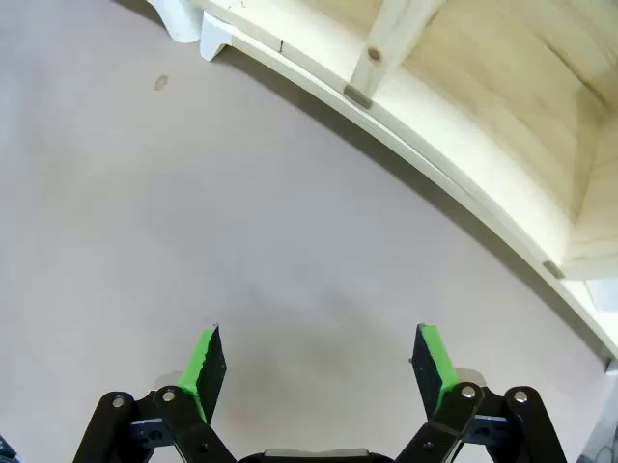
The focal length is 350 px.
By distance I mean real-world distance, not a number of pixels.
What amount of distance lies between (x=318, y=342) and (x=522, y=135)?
0.714 feet

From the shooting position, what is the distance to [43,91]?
249 millimetres

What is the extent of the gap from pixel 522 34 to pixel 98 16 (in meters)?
0.419

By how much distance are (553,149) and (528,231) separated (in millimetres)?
76

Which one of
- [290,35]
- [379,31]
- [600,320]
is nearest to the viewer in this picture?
[379,31]

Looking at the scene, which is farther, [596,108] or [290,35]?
[596,108]

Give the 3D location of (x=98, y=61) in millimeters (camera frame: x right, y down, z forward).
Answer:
(-201, -171, 260)

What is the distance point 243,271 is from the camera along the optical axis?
9.87 inches

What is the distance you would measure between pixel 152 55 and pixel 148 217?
0.154 metres

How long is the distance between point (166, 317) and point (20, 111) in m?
0.258

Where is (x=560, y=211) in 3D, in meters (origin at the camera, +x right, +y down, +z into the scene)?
(0.187, -0.022, 0.213)

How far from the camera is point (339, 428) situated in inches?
9.52

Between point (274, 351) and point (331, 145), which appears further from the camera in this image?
point (331, 145)

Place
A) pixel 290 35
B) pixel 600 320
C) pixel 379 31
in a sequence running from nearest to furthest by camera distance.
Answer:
pixel 379 31
pixel 290 35
pixel 600 320

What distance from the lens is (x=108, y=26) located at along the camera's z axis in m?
0.266

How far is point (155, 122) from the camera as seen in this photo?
258 millimetres

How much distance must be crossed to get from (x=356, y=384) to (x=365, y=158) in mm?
177

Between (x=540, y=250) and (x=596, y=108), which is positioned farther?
(x=596, y=108)

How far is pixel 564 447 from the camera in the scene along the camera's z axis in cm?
26.2

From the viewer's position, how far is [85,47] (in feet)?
0.853

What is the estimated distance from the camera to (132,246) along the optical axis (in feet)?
0.796

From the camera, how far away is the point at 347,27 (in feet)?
0.697

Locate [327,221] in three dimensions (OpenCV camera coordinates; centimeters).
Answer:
(1.4, -1.4, 26.3)
